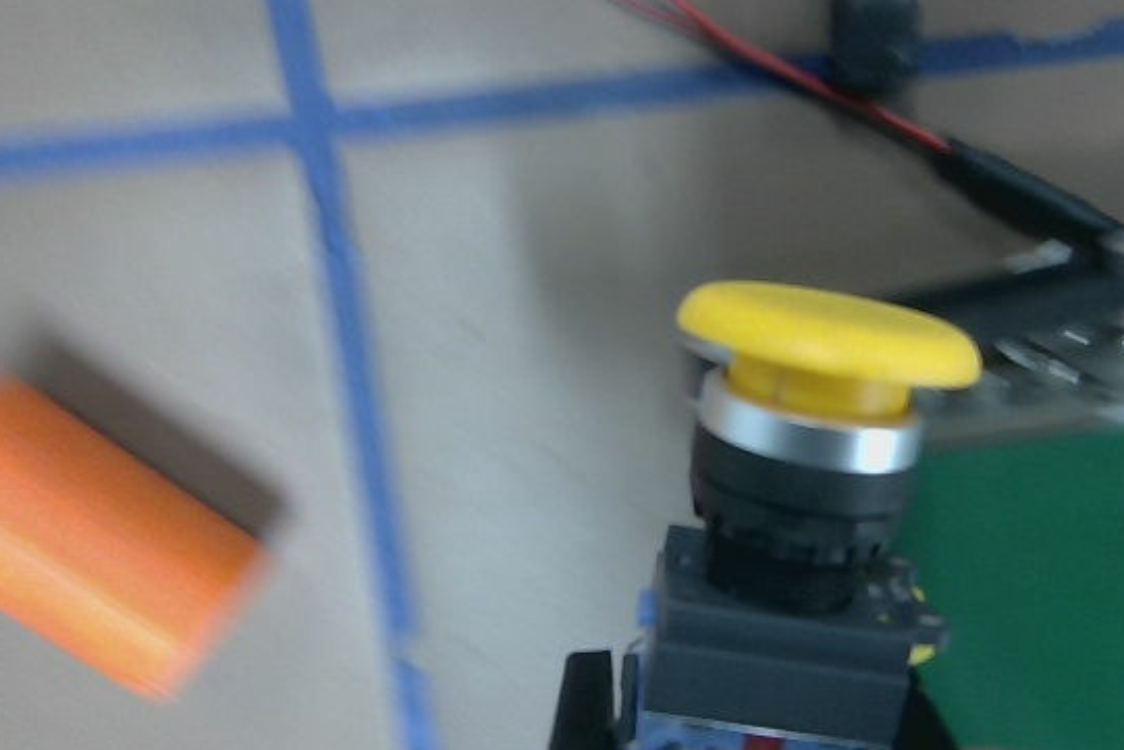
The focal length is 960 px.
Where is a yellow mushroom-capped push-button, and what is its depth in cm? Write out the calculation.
Location: (825, 356)
Edges: (683, 331), (972, 379)
Apparent size = √((972 − 683)² + (379 − 331)²) = 293 px
Real size ≈ 4.0 cm
Distance from the camera = focal length × real size / apparent size = 960 × 4.0 / 293 = 13.1 cm
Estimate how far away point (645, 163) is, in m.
0.248
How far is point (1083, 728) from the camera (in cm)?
21.3
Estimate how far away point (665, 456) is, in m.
0.272
